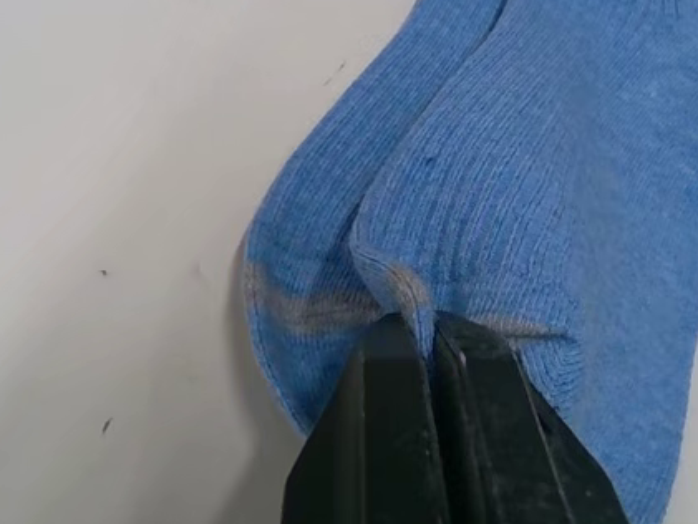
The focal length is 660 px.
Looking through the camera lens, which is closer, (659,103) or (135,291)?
(135,291)

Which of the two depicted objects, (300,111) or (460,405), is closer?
(460,405)

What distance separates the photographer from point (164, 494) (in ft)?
0.340

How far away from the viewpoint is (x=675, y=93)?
0.156m

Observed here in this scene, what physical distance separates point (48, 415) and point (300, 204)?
0.056 metres

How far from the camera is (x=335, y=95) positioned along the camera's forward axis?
14.7 centimetres

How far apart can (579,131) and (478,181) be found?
3.6 centimetres

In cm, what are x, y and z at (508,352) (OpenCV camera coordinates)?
(1.9, 1.1, 7.8)

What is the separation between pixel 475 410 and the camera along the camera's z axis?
68 millimetres

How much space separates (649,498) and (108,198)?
112mm

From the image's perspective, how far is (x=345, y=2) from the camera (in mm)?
167

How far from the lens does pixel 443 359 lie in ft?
0.257

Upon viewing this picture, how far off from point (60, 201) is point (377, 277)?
6.6 centimetres

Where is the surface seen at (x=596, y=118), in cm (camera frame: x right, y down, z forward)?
(5.4, -3.1, 14.3)

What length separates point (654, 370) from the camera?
119 millimetres

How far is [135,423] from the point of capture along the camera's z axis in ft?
0.354

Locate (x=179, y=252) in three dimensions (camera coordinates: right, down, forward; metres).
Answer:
(-0.031, -0.002, 0.123)

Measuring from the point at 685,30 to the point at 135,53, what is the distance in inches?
5.38

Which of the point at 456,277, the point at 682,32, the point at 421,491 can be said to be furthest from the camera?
the point at 682,32

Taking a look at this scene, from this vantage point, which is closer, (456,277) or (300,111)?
(456,277)

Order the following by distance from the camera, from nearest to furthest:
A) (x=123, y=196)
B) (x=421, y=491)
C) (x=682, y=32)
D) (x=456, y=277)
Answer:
(x=421, y=491)
(x=456, y=277)
(x=123, y=196)
(x=682, y=32)

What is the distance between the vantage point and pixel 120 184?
0.129m

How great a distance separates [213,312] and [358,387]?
0.171ft
